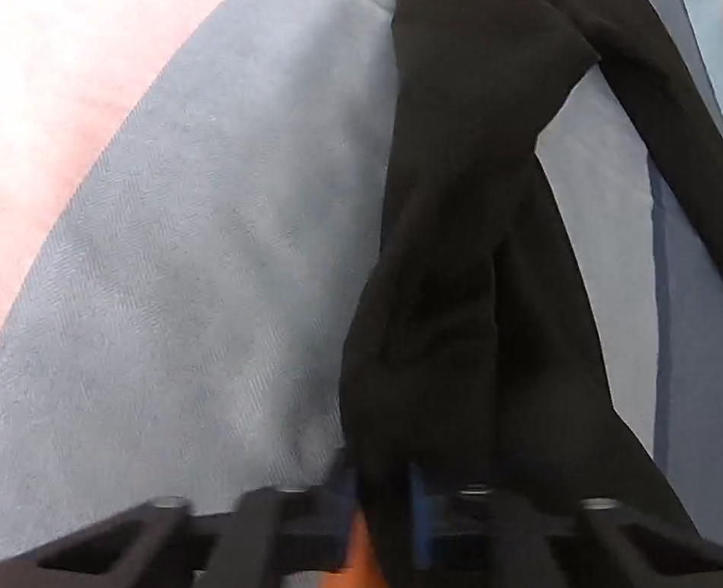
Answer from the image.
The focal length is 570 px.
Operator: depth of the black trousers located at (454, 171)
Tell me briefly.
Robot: The black trousers located at (454, 171) sits 18.5cm from the camera.
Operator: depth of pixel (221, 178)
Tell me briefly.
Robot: Pixel (221, 178) sits 17.9cm from the camera.
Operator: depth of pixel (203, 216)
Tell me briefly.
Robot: Pixel (203, 216) sits 17.1cm from the camera.
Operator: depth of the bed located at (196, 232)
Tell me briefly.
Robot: The bed located at (196, 232) sits 16.8cm from the camera.
